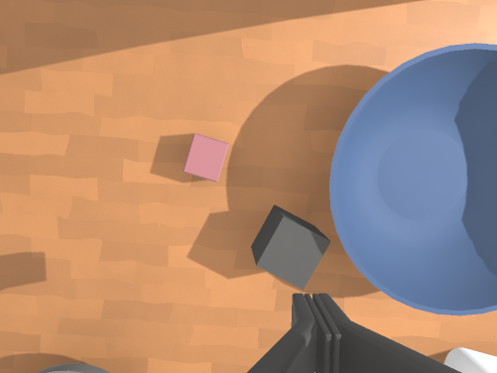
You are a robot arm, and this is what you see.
Operator: What translation of the gripper, in its own frame, lands the fingertips on the block at (205, 157)?
Robot: 1.6 inches to the left / 2.0 inches up / 3.8 inches forward
Operator: Relative to the hand, does the bowl at (443, 181) fall on the left or right?
Robot: right
Operator: To center the gripper on the surface at (350, 234), go left or right?
Robot: right
Operator: what in-plane offset gets the end effector aligned with the surface at (80, 42) in the wrist cam view
Robot: 4.9 inches to the left / 4.8 inches up
Operator: Which way to the surface at (57, 2) from the tool tip, left or right?
Robot: left
Operator: In the wrist camera, up or down from the end effector centerline, how far is the bowl at (443, 181)?
Robot: 1.3 inches up
Operator: how far forward must the claw go to be level with the bowl at (443, 181)
Robot: 4.5 inches
Operator: I'd like the distance from the camera to the block at (289, 247).
Robot: 8.2 inches
